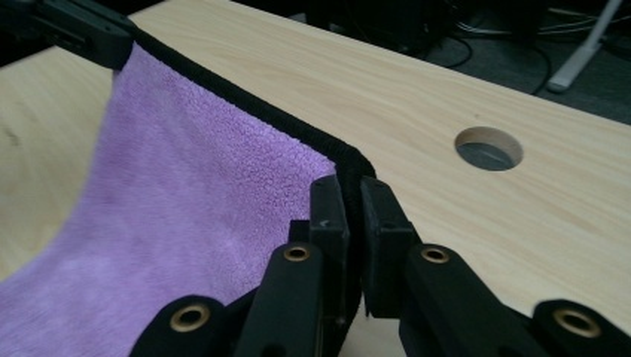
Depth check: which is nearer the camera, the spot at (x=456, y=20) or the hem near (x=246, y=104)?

hem near (x=246, y=104)

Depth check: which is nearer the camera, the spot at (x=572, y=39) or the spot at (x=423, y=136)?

spot at (x=423, y=136)

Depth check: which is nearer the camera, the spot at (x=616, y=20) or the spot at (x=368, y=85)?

spot at (x=368, y=85)

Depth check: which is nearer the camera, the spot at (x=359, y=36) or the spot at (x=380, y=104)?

spot at (x=380, y=104)

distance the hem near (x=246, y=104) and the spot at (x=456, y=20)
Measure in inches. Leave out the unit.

75.7

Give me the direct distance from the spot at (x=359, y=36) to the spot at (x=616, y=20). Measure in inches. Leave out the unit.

47.6

